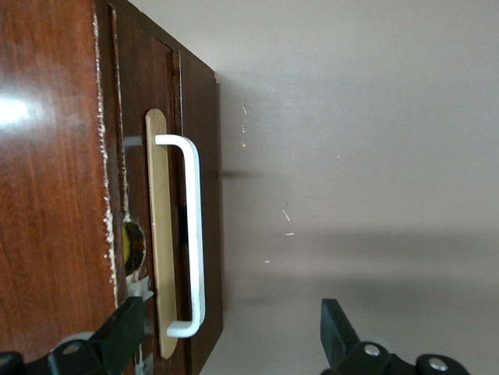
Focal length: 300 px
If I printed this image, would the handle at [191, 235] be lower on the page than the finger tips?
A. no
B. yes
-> A
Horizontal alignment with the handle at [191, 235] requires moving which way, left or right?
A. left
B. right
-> A
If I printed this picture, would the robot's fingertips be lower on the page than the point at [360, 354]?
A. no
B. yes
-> A
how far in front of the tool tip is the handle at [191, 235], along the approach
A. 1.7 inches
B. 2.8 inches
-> B
